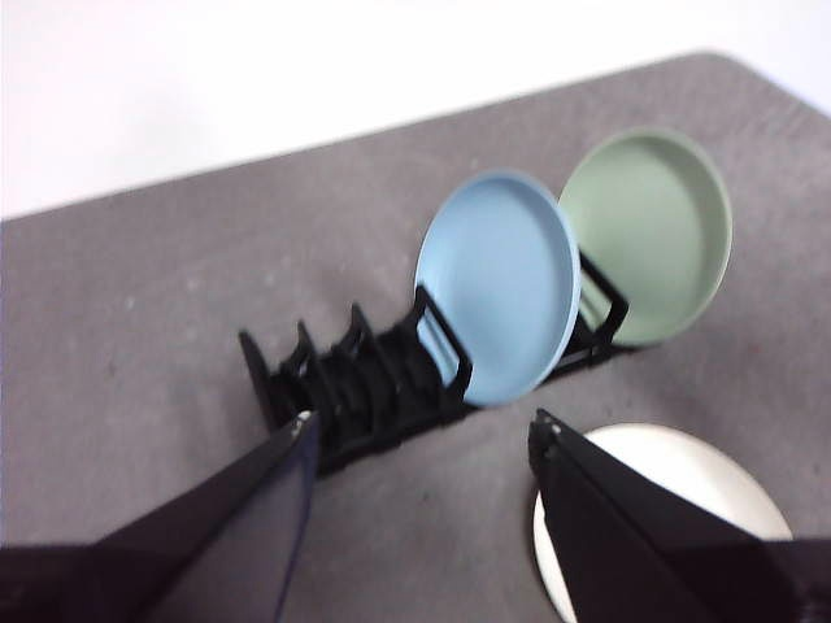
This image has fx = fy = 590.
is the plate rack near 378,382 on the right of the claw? nope
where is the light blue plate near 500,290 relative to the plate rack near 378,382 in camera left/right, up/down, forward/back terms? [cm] 11.3 to the right / 8.6 up / 1.1 back
